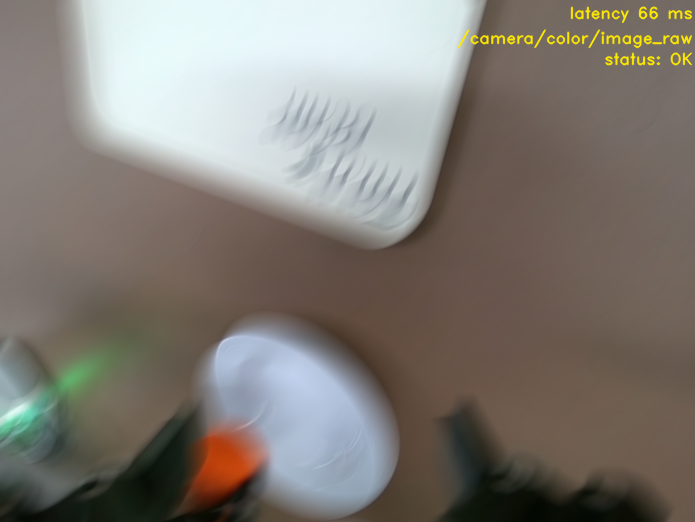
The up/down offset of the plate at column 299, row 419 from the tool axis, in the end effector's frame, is 5.6 inches down.
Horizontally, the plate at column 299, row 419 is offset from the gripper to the left.
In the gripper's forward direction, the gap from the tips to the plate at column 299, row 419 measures 10.8 inches.
